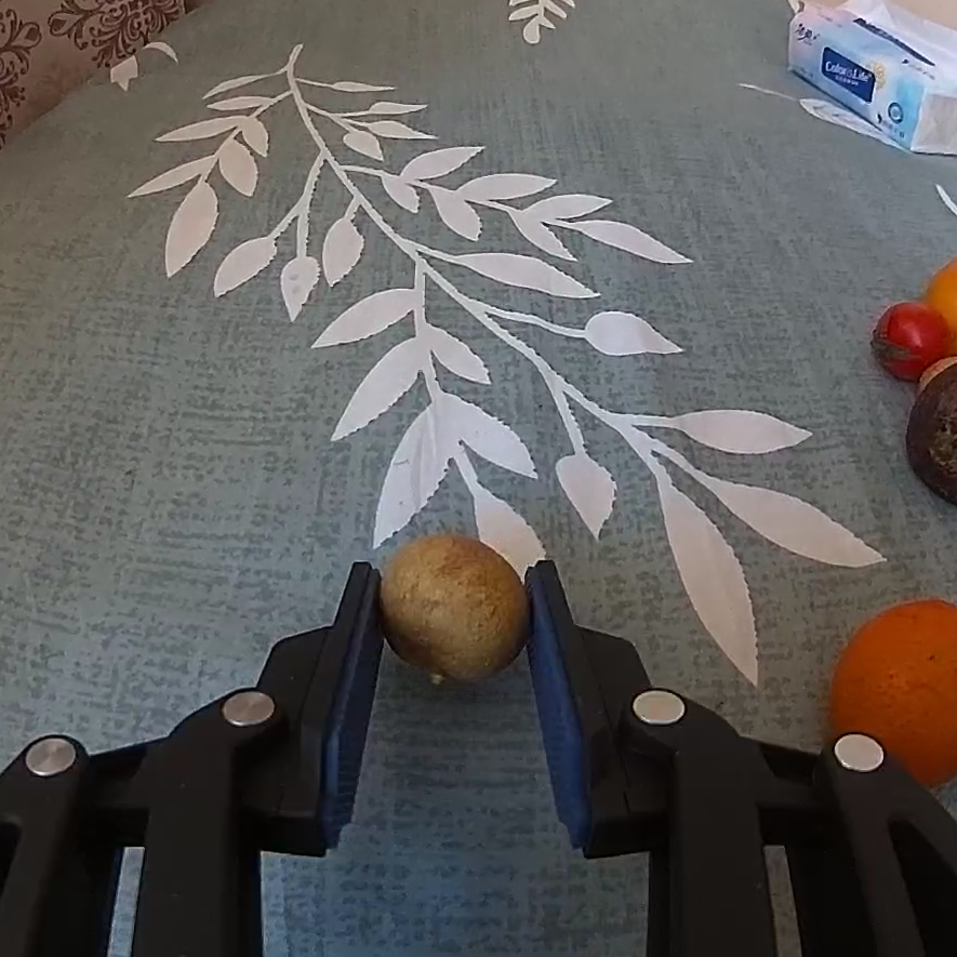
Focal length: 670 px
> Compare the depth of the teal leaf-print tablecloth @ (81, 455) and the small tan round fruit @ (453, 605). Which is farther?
The teal leaf-print tablecloth
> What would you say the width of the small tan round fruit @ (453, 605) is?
2.5cm
